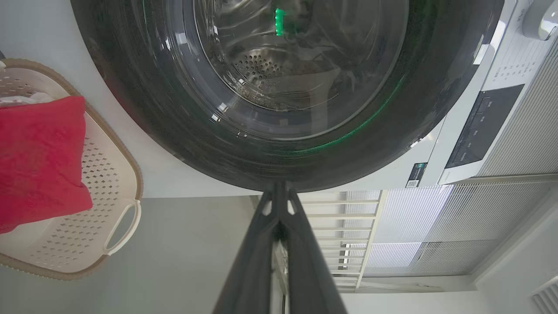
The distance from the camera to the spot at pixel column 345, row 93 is thirteen inches.
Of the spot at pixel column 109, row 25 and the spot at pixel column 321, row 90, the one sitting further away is the spot at pixel column 321, row 90.
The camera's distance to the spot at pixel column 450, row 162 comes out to fifteen inches.
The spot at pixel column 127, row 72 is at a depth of eleven inches.
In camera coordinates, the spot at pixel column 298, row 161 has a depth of fourteen inches.
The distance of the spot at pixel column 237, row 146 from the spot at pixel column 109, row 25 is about nine inches.
